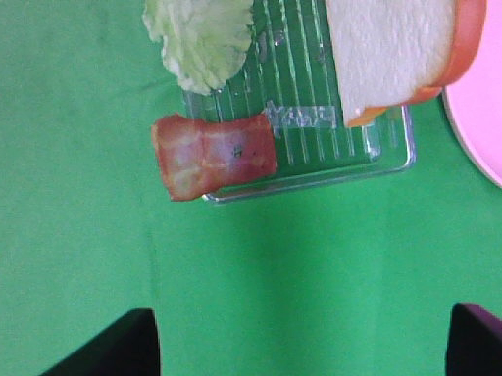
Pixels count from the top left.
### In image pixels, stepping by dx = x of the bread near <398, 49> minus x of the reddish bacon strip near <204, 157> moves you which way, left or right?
Right

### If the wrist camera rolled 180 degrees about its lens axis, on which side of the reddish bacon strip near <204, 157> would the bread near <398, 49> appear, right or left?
Left

